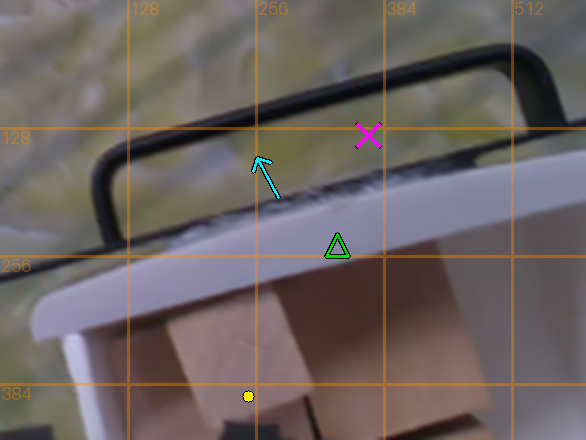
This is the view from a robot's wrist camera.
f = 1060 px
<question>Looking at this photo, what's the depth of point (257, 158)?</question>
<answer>The depth is 464 mm.</answer>
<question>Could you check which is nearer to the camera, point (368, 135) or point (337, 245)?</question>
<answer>Point (337, 245), I think.</answer>
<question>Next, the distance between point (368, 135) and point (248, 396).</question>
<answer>I'd say 190 mm.</answer>
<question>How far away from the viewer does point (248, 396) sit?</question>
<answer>It's about 305 mm away.</answer>
